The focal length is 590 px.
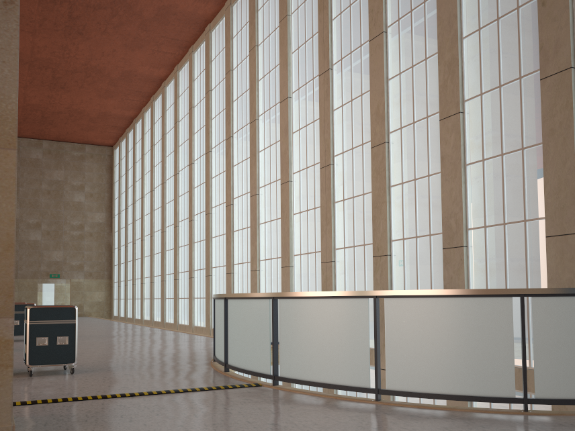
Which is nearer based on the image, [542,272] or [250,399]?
[250,399]

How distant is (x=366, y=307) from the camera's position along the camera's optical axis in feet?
31.3

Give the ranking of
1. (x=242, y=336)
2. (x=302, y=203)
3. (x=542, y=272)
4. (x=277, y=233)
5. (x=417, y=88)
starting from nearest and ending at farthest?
(x=242, y=336) → (x=542, y=272) → (x=417, y=88) → (x=302, y=203) → (x=277, y=233)

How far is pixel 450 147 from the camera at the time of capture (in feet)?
52.4

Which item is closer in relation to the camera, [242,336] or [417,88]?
[242,336]

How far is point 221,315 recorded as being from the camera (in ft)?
45.1

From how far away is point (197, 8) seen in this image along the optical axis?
33083mm

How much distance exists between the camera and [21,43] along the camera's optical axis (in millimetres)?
37235

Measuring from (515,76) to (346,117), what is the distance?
24.7ft

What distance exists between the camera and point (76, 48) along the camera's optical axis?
125 ft

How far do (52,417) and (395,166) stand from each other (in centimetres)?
1282

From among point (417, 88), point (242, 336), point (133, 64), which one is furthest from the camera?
point (133, 64)

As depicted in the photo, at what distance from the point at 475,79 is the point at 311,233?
367 inches

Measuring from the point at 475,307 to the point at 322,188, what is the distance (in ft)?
44.6

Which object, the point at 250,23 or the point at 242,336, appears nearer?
the point at 242,336

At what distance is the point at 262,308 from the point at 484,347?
4.44 metres

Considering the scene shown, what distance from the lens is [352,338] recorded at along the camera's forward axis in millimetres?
9641

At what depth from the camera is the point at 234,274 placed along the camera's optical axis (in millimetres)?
29887

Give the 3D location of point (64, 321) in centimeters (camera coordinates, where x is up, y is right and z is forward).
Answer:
(-235, -498, 1308)

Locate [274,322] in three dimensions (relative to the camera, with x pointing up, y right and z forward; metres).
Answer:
(-2.02, -0.25, 11.07)

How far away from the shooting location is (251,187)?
1105 inches

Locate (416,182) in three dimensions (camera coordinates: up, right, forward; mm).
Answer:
(951, 3741, 17357)

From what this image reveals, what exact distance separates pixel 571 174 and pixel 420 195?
5090 mm
